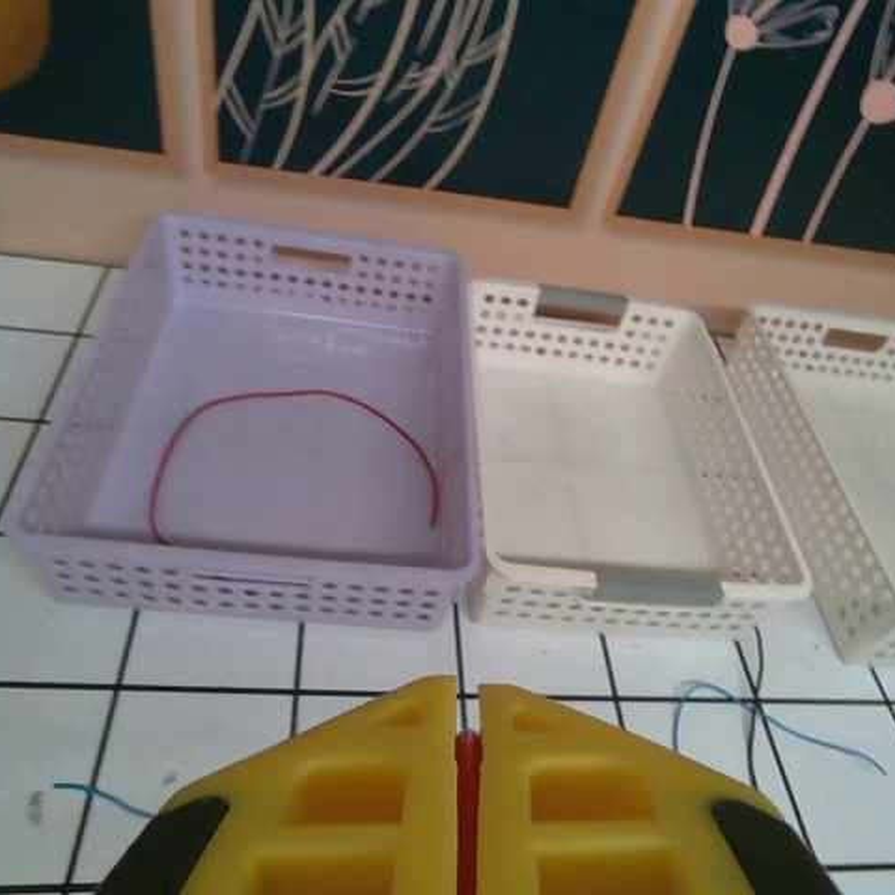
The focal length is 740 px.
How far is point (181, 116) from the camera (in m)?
0.578
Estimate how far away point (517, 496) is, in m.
0.564
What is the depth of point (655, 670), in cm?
48.6
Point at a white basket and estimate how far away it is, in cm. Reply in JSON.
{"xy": [633, 511], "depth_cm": 57.6}
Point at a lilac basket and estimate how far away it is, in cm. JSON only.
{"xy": [297, 502], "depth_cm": 52.2}
